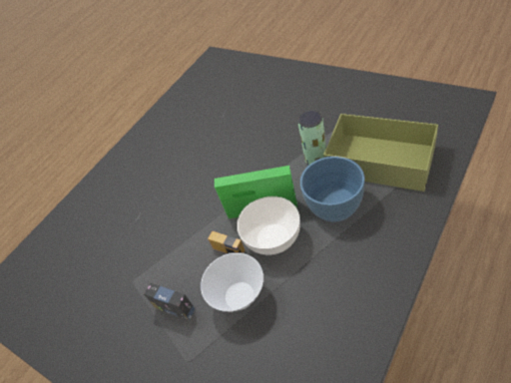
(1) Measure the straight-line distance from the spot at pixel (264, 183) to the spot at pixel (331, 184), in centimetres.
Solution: 16.7 centimetres
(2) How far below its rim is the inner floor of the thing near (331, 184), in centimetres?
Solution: 8.0 centimetres
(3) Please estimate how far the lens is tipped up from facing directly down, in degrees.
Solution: 41°
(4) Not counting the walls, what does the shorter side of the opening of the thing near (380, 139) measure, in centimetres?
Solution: 13.0 centimetres
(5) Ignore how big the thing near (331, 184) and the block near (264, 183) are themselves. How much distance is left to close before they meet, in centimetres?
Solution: 1.6 centimetres
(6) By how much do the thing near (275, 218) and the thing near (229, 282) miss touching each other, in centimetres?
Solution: 2.0 centimetres
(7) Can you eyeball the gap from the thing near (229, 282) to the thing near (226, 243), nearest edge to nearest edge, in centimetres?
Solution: 3.3 centimetres
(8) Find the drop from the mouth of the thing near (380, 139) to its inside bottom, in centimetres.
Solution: 6.5 centimetres
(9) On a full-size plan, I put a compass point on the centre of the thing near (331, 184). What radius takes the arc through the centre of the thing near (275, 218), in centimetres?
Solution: 15.4 centimetres
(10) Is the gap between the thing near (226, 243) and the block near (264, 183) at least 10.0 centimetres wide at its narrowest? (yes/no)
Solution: no
